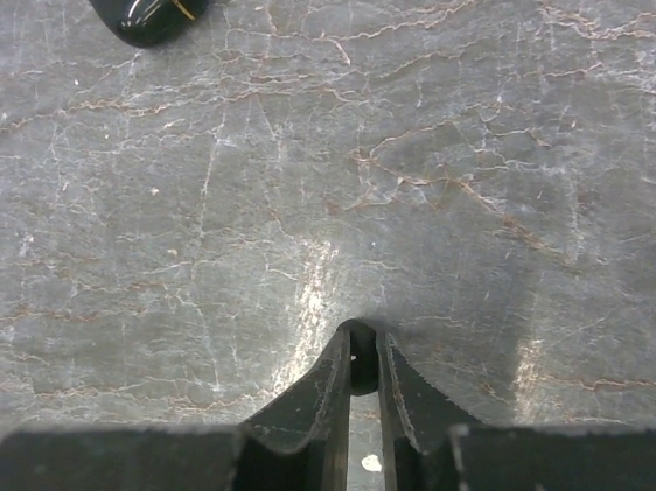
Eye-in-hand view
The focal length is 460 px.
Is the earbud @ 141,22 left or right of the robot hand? left
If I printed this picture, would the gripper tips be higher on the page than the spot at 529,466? yes
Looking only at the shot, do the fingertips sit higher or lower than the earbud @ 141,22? lower
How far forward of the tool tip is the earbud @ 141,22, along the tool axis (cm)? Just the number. 10.2
